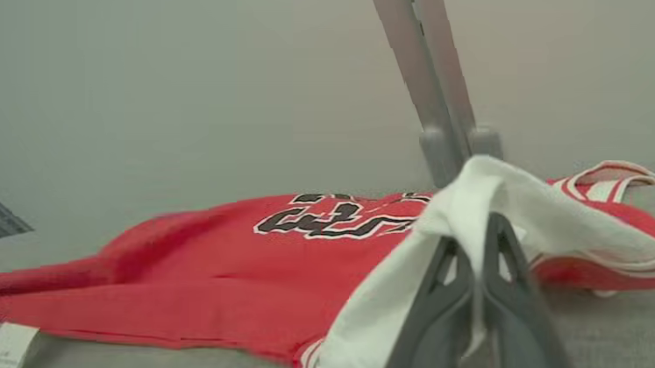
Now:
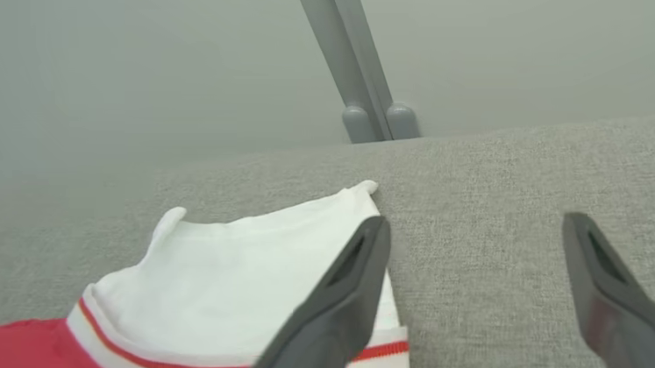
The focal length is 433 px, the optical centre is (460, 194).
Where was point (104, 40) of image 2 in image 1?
[175, 55]
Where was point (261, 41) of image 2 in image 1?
[336, 57]
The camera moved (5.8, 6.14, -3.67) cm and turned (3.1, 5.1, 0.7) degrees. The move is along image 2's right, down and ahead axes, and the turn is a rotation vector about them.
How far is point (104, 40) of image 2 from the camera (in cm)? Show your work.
Match in image 1: (175, 55)
Lens distortion: too large to triangulate
Depth by eye ≈ 58.2 cm
